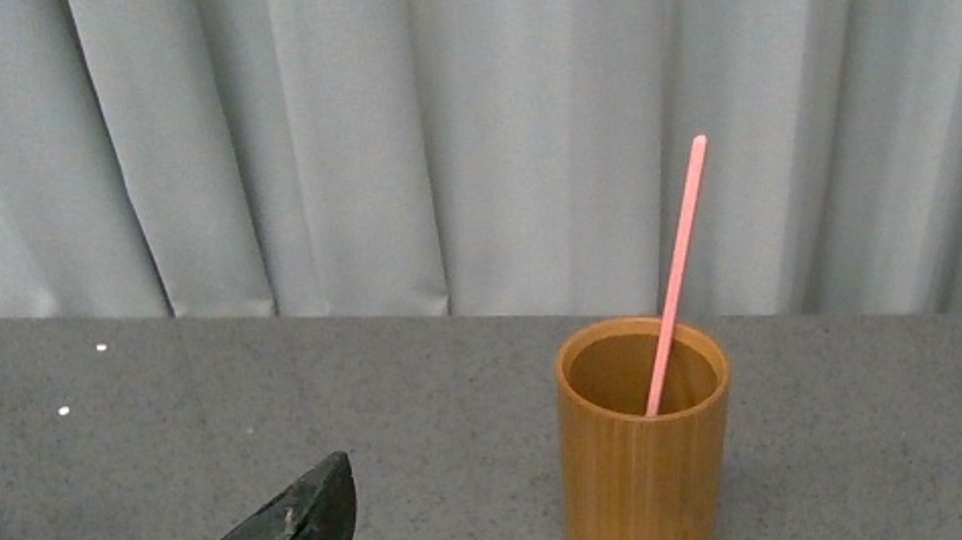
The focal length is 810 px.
> Estimate how far the pink chopstick at 698,142 sits to the left or right of the gripper tips. Answer in cm. Answer in JSON. Positive means left.
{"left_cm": -3.8}
> Ignoring left-right and up-down, how far ahead of the fingers along the tool axis is the pink chopstick at 698,142 in cm? Answer in JSON.
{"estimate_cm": 30.7}
